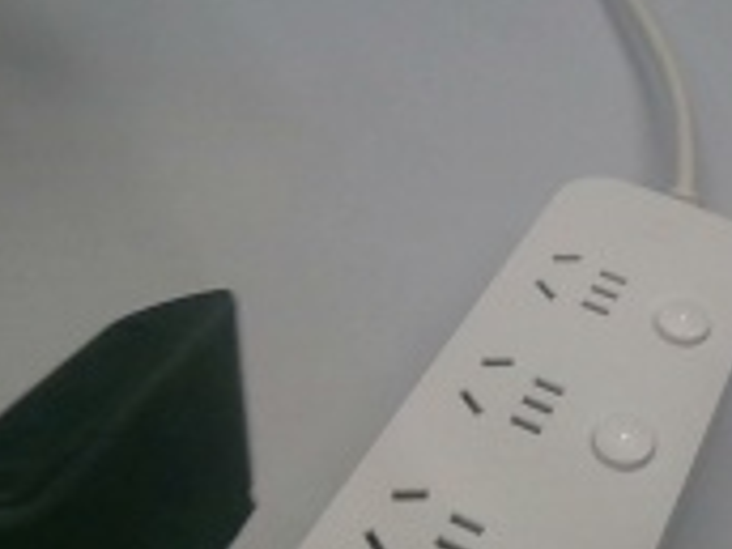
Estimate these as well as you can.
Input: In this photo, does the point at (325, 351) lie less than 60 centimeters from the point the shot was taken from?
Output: yep
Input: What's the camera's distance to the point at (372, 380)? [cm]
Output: 26.4 centimeters
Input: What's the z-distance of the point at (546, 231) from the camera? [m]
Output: 0.258 meters
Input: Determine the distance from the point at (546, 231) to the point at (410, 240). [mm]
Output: 57 millimeters
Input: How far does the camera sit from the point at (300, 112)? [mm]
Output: 350 millimeters
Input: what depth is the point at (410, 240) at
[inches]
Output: 11.9 inches
